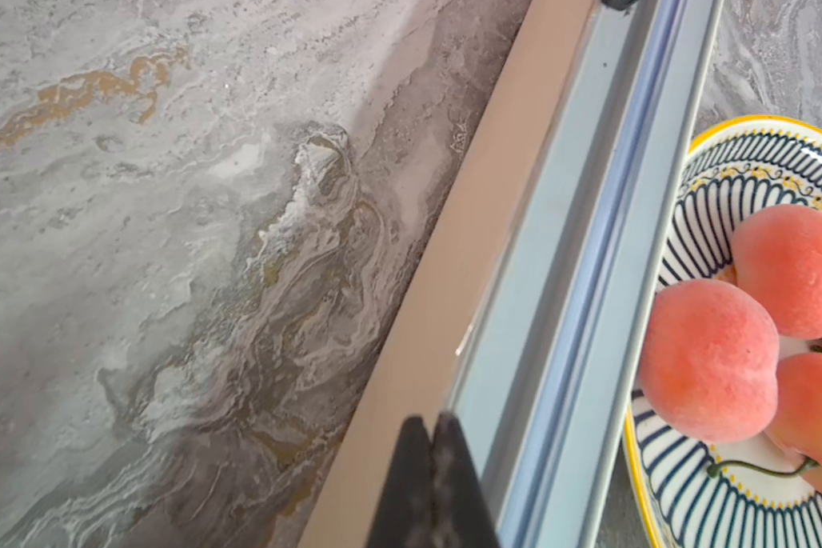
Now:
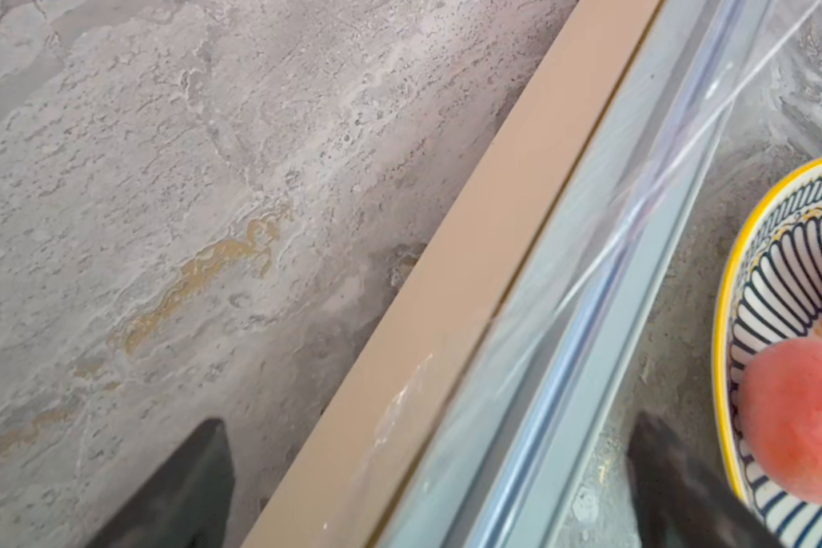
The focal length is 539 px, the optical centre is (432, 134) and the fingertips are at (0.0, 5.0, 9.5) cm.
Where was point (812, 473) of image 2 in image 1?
[699, 403]
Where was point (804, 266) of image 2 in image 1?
[712, 222]
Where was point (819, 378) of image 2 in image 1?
[721, 313]
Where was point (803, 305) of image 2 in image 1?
[705, 258]
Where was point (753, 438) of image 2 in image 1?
[647, 369]
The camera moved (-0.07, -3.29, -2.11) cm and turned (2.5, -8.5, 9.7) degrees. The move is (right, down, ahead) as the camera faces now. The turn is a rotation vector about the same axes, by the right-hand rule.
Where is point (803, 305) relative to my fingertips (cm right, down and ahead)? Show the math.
Same point in image 1: (705, 258)
Lens distortion: small
Without the rotation = (705, 258) rotated by (-2.5, 8.5, -9.7) degrees = (839, 236)
Disparity in y = 236 - 305 = -69 px
Pixels from centre = 236 - 134 = 102 px
Depth = (focal length · move down - pixels from centre · move ahead) / disparity = (539 · (-3.29) - 102 · (-2.11)) / (-69) = (-1773.31 - (-215.22)) / (-69) = -1558.09 / (-69) = 22.6 cm
Right of the camera ≈ 15.6 cm
Down from the camera ≈ 6.7 cm
From the fingertips = (right, down, depth) - fingertips = (15.6, 6.7, 22.6) - (0.0, 5.0, 9.5) = (15.6, 1.7, 13.1) cm
Between the fingers? no
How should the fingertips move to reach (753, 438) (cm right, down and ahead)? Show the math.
Same point in image 1: (647, 369)
Lens distortion: small
Without the rotation = (647, 369) rotated by (-2.5, 8.5, -9.7) degrees = (795, 367)
Disparity in y = 367 - 438 = -71 px
Pixels from centre = 367 - 134 = 233 px
Depth = (focal length · move down - pixels from centre · move ahead) / disparity = (539 · (-3.29) - 233 · (-2.11)) / (-71) = (-1773.31 - (-491.63)) / (-71) = -1281.68 / (-71) = 18.1 cm
Right of the camera ≈ 10.9 cm
Down from the camera ≈ 9.6 cm
From the fingertips = (right, down, depth) - fingertips = (10.9, 9.6, 18.1) - (0.0, 5.0, 9.5) = (10.9, 4.6, 8.6) cm
Between the fingers? no
